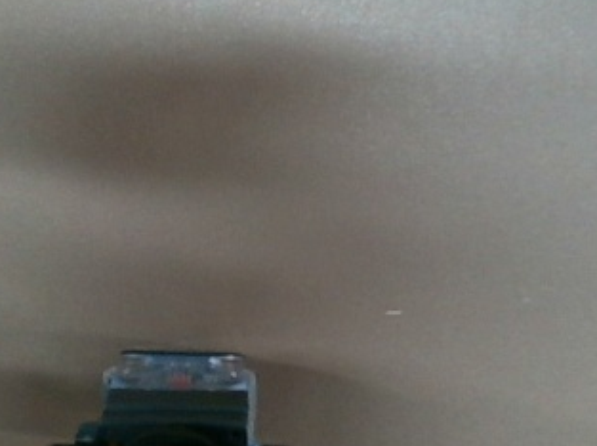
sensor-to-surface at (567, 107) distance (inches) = 7.2
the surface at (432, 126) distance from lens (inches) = 7.1
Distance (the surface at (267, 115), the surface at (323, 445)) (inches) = 3.5
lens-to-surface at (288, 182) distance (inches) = 7.2
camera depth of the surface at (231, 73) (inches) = 6.9
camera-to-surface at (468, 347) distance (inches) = 7.7
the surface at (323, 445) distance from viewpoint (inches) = 7.9
